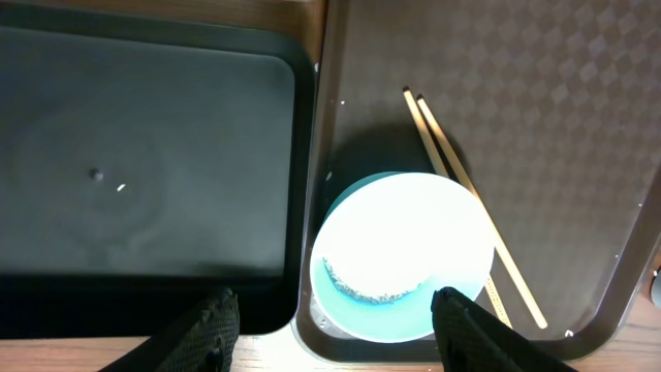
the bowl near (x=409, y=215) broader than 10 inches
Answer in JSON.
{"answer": false}

